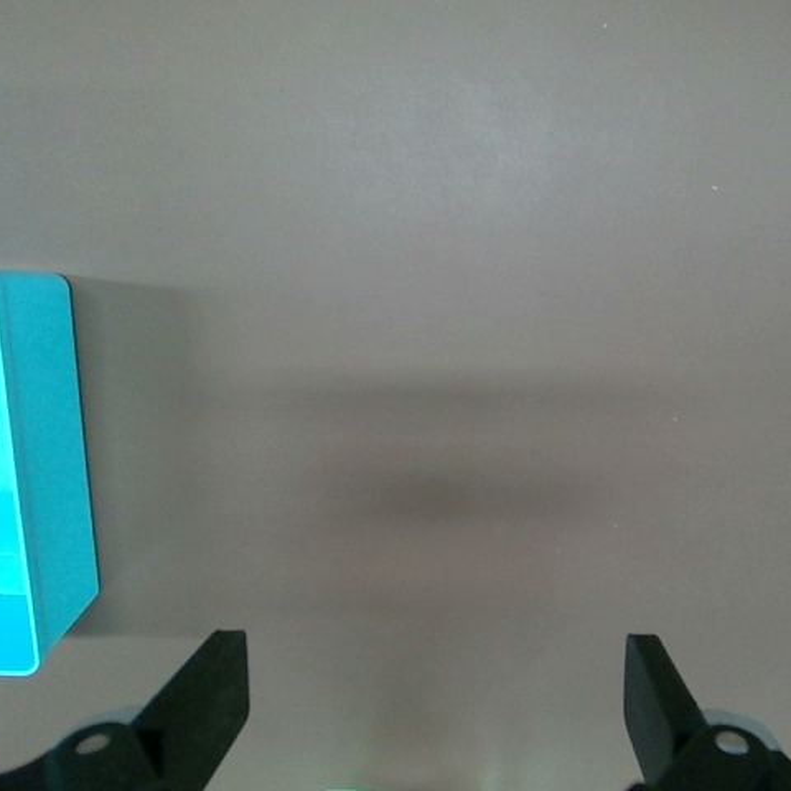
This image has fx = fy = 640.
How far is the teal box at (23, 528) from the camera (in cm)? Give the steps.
Real size ~ 32.5 cm
Edges: (23, 272), (23, 674)
Size in the image = 674 - 272 = 402 px
Depth = focal length * real size / size in the image = 640 * 32.5 / 402 = 51.7 cm
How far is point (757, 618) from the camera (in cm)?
61.0
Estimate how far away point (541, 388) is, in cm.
55.4
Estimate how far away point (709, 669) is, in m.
0.624
